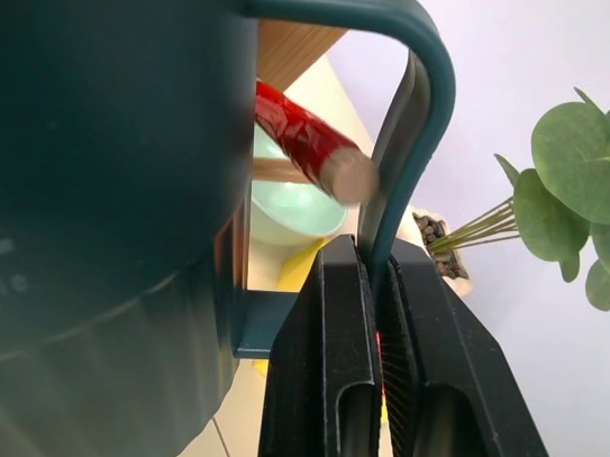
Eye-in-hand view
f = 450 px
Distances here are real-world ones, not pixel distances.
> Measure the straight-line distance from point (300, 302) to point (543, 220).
About 12.1 inches.
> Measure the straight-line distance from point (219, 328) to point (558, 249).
About 12.6 inches.
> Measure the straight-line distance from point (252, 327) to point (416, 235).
About 13.9 inches.
